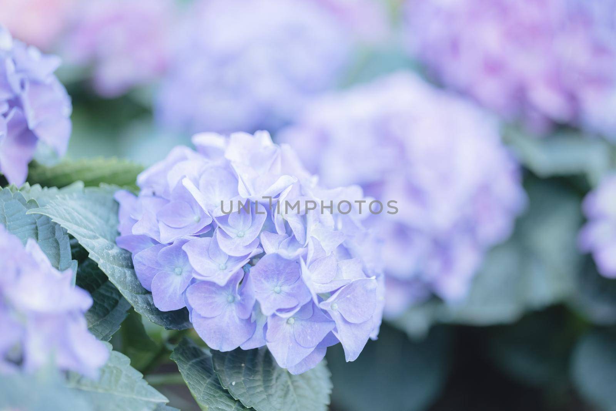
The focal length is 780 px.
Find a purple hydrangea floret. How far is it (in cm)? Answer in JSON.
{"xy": [254, 249], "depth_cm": 37.7}
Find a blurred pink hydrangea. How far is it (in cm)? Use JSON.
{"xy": [417, 177], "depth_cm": 62.0}
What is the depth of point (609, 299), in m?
0.66
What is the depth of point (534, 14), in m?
0.71
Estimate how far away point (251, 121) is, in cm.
76.9
